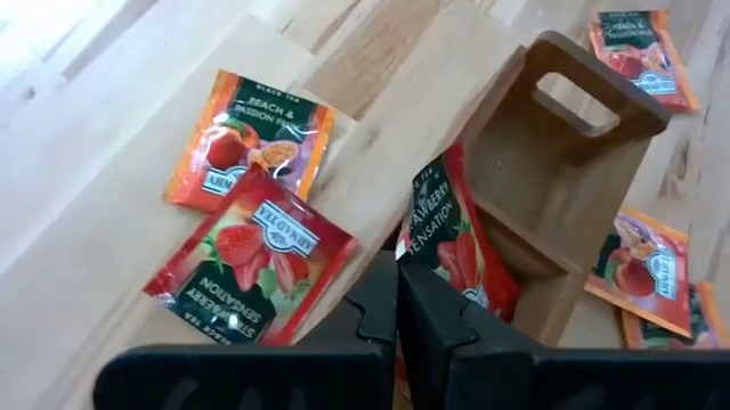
How far left/right must the TCP travel to sit in line with the wooden box seen at (548, 228), in mm? Return JSON. Positive means left.
=> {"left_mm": -81}
my fingertips and the sachet seen at (451, 245): how far apart, in mm? Return JSON.
=> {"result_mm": 30}
Give me the depth of the wooden box seen at (548, 228). (Unit: mm) Return JSON.
=> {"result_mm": 186}
